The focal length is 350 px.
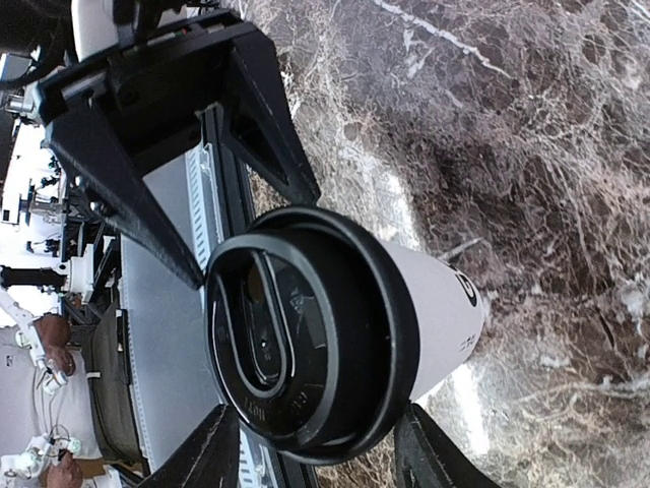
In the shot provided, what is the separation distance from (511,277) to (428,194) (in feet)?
0.230

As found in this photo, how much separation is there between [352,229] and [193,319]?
35.7cm

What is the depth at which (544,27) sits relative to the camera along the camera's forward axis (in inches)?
5.72

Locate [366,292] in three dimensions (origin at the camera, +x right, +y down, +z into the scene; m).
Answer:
(0.013, 0.012, 0.090)

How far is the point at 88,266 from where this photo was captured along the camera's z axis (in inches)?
34.46

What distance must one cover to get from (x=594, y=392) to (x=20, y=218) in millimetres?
3635

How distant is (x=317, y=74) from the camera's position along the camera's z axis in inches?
11.14

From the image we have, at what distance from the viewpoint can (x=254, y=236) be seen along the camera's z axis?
0.342ft

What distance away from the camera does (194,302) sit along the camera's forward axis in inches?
15.77

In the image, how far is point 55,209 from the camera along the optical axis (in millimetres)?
2541

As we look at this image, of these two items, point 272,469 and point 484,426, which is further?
point 272,469

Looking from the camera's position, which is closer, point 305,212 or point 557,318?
point 305,212

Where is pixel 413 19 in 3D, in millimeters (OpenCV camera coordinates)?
(72, -165, 212)

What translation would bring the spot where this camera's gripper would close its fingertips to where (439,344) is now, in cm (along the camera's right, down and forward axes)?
(4.2, -1.8, 1.7)

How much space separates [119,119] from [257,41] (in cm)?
6.9

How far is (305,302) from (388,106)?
0.592 feet

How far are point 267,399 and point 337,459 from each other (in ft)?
0.099

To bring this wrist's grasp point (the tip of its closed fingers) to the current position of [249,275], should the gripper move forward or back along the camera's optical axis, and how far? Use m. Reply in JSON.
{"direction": "forward", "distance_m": 0.023}

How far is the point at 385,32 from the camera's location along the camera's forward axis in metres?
0.231

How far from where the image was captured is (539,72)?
15.0 cm

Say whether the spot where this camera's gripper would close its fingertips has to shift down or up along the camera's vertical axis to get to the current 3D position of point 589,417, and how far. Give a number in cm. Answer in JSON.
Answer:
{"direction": "down", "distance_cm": 3.2}

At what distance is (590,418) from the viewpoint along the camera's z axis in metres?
0.118

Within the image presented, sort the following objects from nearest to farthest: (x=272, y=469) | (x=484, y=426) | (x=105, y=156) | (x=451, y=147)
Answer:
(x=105, y=156) → (x=484, y=426) → (x=451, y=147) → (x=272, y=469)

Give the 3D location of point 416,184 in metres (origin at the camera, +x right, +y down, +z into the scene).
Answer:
(0.063, -0.037, 0.207)

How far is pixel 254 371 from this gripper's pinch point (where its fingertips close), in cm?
3.1

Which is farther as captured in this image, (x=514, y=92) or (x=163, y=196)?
(x=163, y=196)

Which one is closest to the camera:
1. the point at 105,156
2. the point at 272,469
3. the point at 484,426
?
the point at 105,156
